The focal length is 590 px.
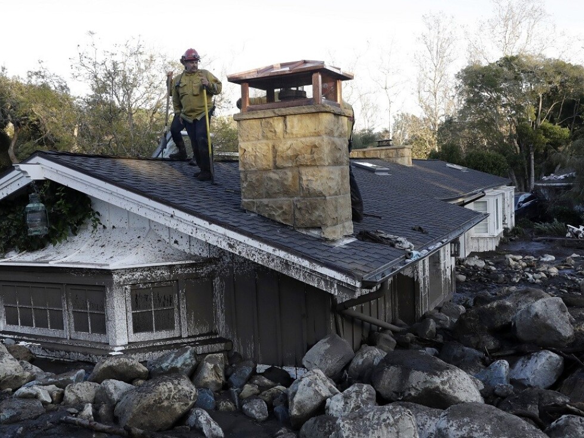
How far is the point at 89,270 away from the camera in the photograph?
6986 millimetres

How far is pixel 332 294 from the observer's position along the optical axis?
6.65m

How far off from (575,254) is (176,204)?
1752 centimetres

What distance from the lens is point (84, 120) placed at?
2549 centimetres

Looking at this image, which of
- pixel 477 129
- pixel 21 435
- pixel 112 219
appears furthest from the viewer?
pixel 477 129

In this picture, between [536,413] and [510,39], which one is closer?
[536,413]

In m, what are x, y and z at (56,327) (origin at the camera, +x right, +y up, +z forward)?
(-2.97, -1.37, 7.44)

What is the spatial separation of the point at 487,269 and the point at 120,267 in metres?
13.3

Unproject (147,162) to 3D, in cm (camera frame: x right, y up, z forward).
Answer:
(-215, 85, 880)

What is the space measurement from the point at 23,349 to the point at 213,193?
307cm

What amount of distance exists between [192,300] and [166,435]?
6.89ft

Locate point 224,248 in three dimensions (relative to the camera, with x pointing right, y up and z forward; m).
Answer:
(-0.75, -0.33, 6.58)

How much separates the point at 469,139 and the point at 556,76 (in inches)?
270

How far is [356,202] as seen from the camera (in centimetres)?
837

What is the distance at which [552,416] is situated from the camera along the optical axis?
558 centimetres

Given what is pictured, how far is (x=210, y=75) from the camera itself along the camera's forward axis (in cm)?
828

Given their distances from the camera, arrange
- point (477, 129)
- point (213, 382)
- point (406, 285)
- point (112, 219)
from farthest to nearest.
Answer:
point (477, 129)
point (406, 285)
point (112, 219)
point (213, 382)

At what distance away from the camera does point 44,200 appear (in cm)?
777

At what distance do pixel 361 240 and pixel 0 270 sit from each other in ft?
15.5

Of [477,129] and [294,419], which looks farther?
[477,129]

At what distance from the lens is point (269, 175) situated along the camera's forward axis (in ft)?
23.1

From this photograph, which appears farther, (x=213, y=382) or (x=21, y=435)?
(x=213, y=382)

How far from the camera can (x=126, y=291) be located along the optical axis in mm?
6943
